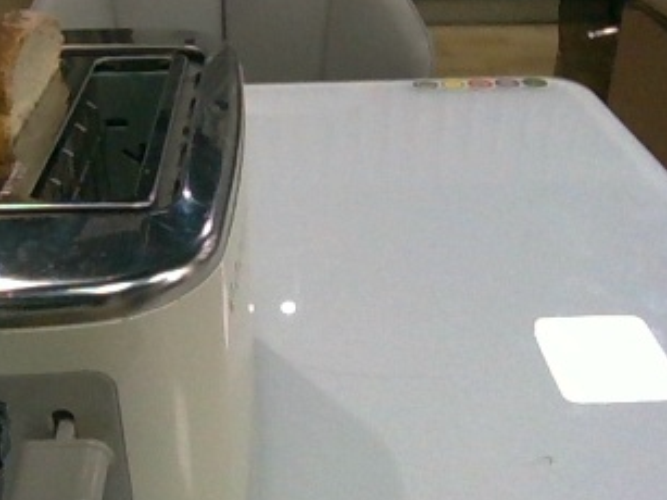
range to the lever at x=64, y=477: 9.8 inches
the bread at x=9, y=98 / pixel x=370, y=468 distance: 10.0 inches
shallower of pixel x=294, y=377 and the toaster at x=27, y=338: The toaster at x=27, y=338
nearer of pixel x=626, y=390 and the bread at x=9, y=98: The bread at x=9, y=98
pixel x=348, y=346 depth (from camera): 20.7 inches
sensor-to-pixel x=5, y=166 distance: 12.3 inches
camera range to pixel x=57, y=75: 15.2 inches
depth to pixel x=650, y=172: 28.5 inches
